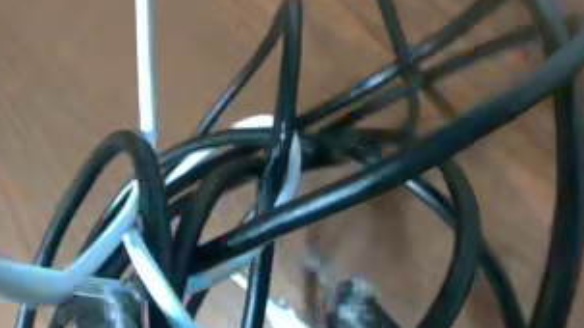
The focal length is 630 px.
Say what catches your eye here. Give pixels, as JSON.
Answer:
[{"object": "black cables", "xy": [421, 145]}]

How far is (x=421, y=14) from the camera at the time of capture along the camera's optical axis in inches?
11.07

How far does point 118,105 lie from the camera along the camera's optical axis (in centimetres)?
32.3

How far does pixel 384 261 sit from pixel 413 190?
0.030 m

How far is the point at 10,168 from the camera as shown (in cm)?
33.6

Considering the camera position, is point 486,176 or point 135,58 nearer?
point 486,176

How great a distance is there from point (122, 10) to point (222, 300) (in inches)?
6.98

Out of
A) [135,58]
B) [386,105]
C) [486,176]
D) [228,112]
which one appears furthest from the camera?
[135,58]

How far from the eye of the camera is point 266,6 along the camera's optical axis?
311 mm

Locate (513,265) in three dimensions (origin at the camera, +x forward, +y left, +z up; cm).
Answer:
(23.7, -7.8, -3.6)

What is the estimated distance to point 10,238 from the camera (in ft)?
1.051

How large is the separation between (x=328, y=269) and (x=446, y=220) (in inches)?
1.96

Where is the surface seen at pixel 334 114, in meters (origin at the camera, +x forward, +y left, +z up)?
(0.279, -0.018, 0.022)

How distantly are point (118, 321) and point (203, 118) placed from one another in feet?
0.726

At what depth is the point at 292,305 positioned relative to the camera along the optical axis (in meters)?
0.259

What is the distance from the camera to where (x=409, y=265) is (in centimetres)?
24.9

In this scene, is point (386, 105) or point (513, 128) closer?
point (513, 128)

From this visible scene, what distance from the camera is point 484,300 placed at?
0.775ft
